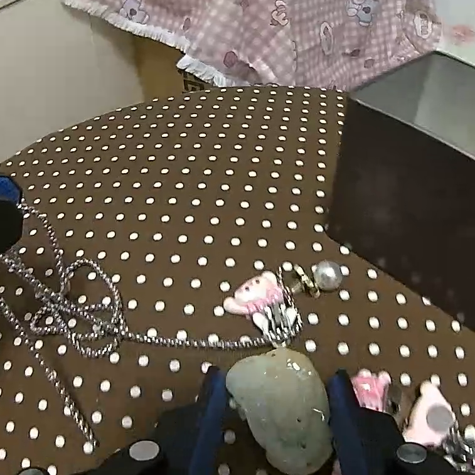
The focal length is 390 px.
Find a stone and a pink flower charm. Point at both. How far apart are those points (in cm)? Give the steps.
Stone: at (277, 389), depth ≈ 11.9 cm
Pink flower charm: at (260, 292), depth ≈ 14.7 cm
Gap in the image plane ≈ 3.1 cm
Depth gap = 14.7 − 11.9 = 2.8 cm
Distance = √(gap in the image plane² + depth gap²) = √(3.1² + 2.8²) = 4.2 cm
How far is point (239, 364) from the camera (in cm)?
12.6
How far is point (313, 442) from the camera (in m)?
0.110
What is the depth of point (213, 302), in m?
0.150
